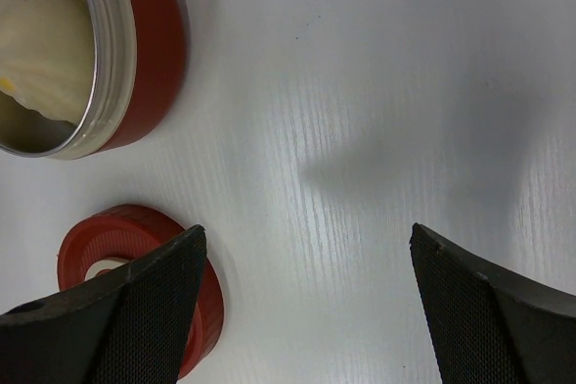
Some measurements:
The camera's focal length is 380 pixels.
Depth reading at the red lid near 127,231? Use millimeters. Roughly is fine.
227
is the gripper right of the red lid near 127,231
(yes/no)
yes
